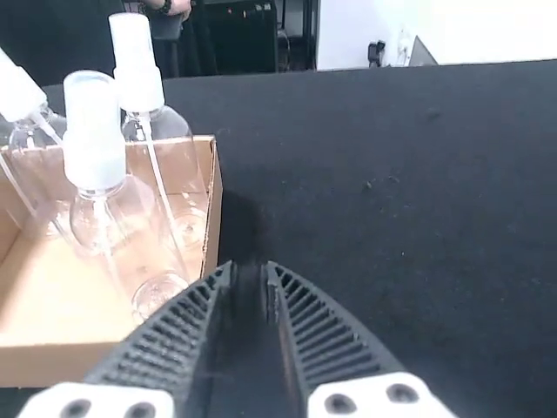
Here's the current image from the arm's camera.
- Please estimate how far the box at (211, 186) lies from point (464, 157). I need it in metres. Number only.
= 0.198
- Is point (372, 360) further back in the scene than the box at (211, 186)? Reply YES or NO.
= NO
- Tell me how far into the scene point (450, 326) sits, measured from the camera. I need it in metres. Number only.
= 0.217
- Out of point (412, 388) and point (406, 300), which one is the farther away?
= point (406, 300)
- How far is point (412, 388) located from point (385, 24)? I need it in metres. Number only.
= 1.621
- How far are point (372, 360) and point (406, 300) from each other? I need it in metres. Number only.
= 0.152
